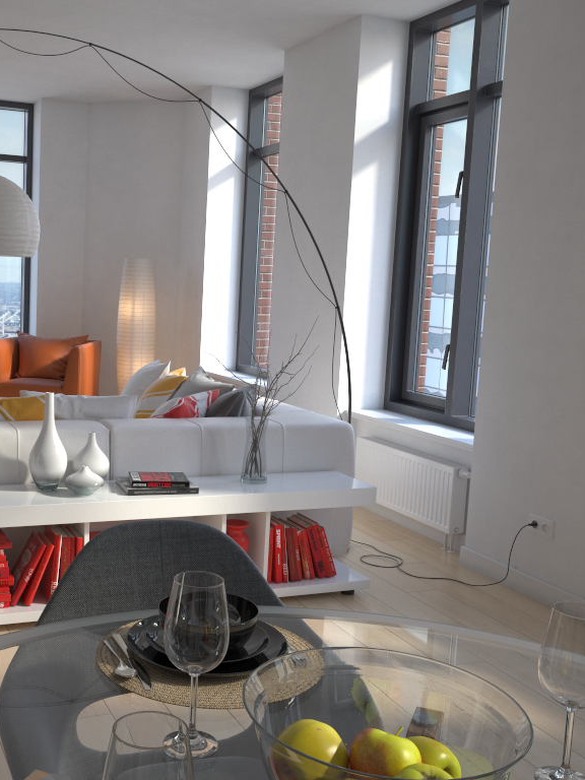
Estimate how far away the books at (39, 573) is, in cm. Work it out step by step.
Edge pixels: (45, 533), (27, 605)
True size ≈ 29.8 cm
Size in pixels = sqrt((45 - 27)^2 + (605 - 533)^2) = 74 px
Focal length ≈ 900 px
Distance from the camera = focal length * true size / size in pixels = 900 * 29.8 / 74 = 362.4 cm
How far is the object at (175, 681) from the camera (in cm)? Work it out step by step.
Edge pixels: (97, 648), (312, 648)
True size ≈ 34.1 cm
Size in pixels = 312 - 97 = 215 px
Distance from the camera = focal length * true size / size in pixels = 900 * 34.1 / 215 = 142.7 cm
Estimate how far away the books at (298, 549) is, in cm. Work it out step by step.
Edge pixels: (291, 520), (298, 580)
True size ≈ 27.2 cm
Size in pixels = sqrt((298 - 291)^2 + (580 - 520)^2) = 60 px
Distance from the camera = focal length * true size / size in pixels = 900 * 27.2 / 60 = 408.0 cm
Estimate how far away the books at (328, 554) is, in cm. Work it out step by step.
Edge pixels: (322, 526), (332, 576)
True size ≈ 23.3 cm
Size in pixels = sqrt((332 - 322)^2 + (576 - 526)^2) = 51 px
Distance from the camera = focal length * true size / size in pixels = 900 * 23.3 / 51 = 411.2 cm
